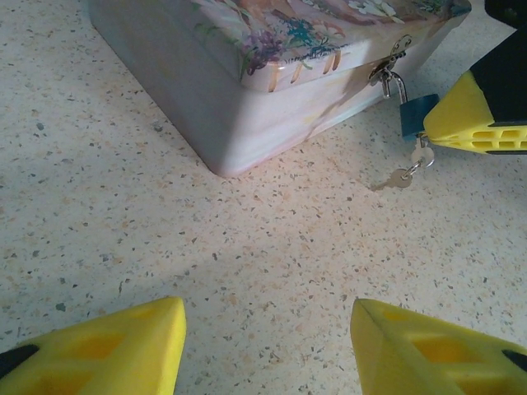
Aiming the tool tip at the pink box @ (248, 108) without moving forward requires 0.4 inches to the left and 1.6 inches up.
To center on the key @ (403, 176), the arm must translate right.
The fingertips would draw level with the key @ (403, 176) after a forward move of 6.2 inches.
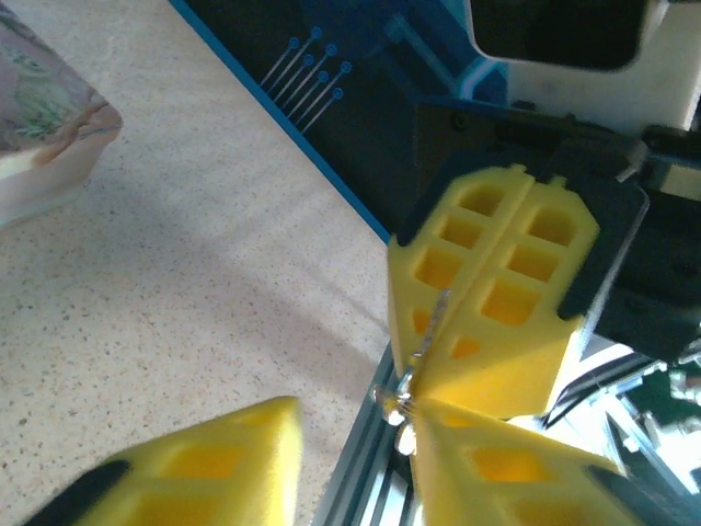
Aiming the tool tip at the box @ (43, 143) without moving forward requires 7.2 inches to the left and 0.9 inches up.
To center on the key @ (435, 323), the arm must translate right.
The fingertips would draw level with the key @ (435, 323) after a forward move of 0.5 inches.
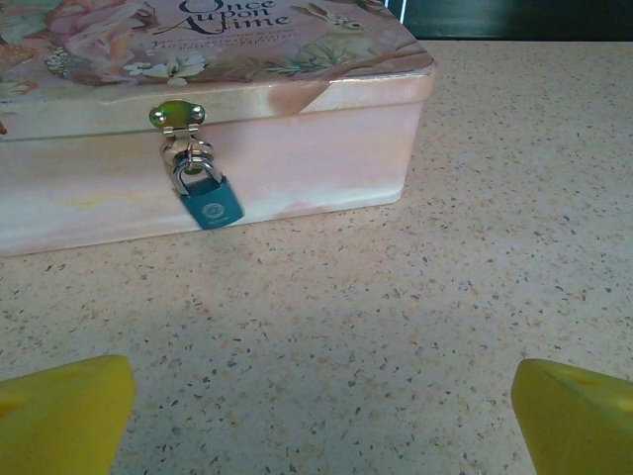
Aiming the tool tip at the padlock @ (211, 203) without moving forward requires 2.2 inches to the left and 0.0 inches up.
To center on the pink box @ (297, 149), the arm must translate left.
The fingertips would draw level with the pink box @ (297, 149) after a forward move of 4.8 inches.
